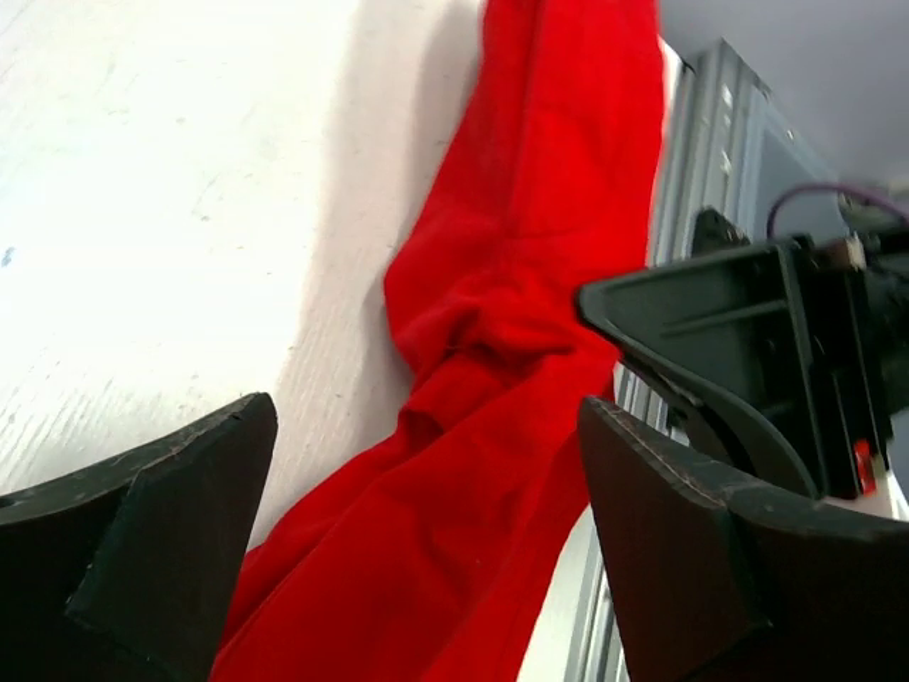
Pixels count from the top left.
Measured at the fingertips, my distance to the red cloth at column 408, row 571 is 6 cm.
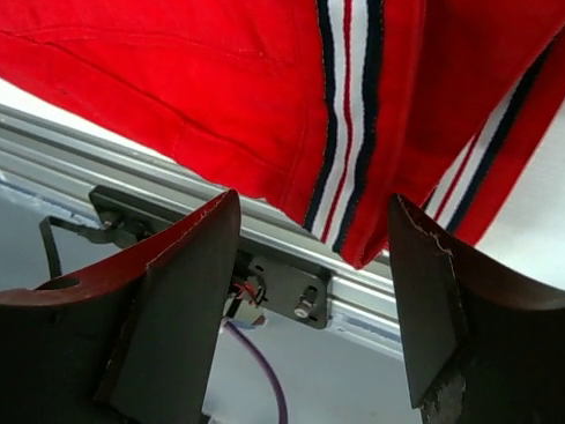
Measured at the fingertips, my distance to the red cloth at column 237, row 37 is 7 cm.
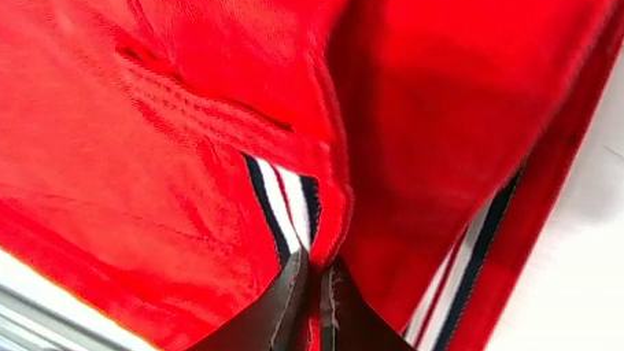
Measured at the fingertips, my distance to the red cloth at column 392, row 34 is 6 cm.
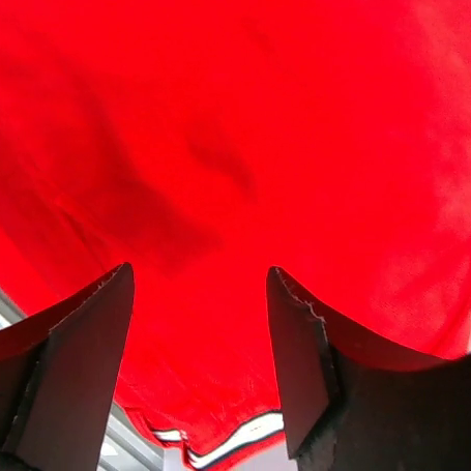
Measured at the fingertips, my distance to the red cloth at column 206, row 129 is 5 cm.
